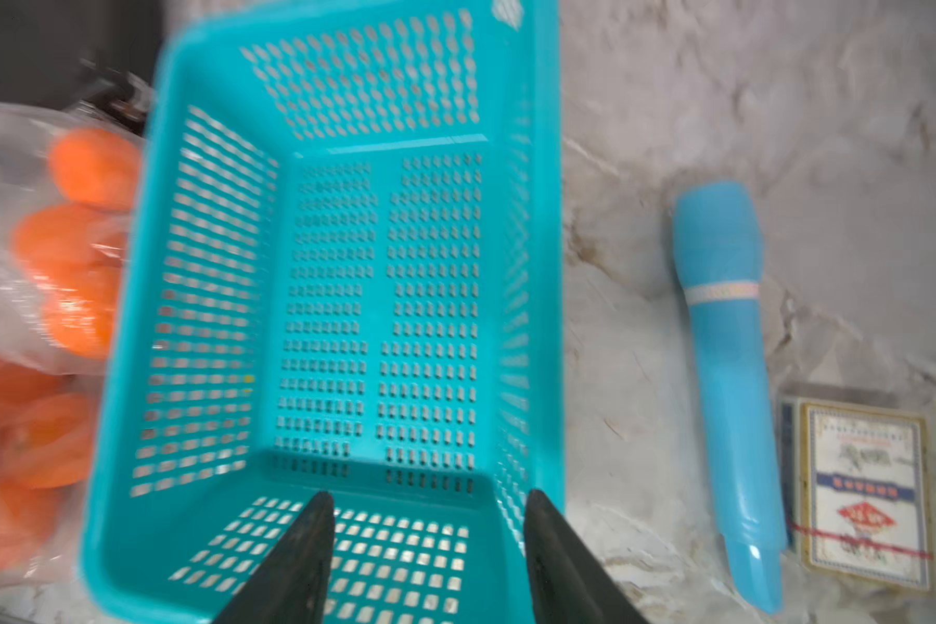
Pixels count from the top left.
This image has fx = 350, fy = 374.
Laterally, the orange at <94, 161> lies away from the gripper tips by 30 cm left.
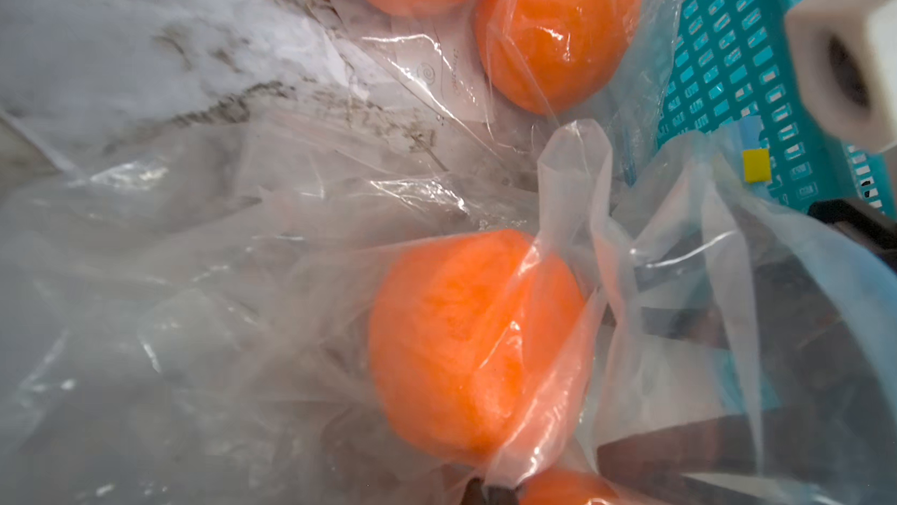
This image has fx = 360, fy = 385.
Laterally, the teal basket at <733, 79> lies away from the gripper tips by 14 cm right.
